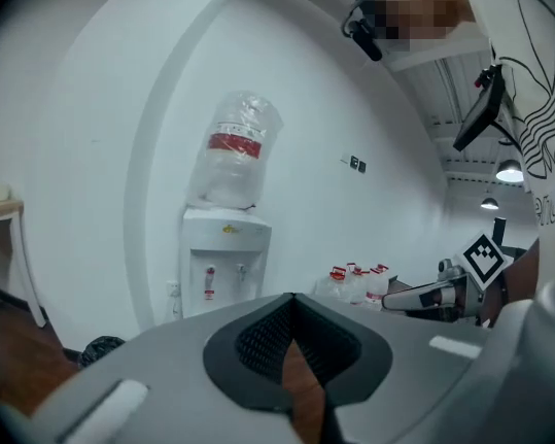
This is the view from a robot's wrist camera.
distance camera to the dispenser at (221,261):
50.1 cm
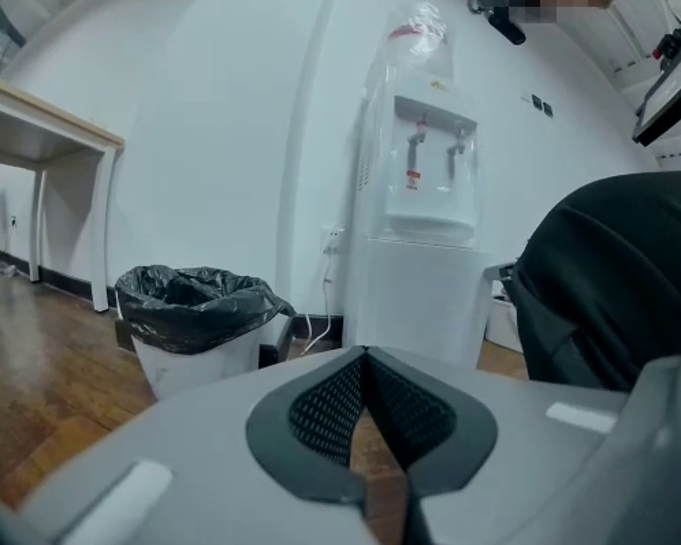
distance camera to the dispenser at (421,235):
42.1 cm
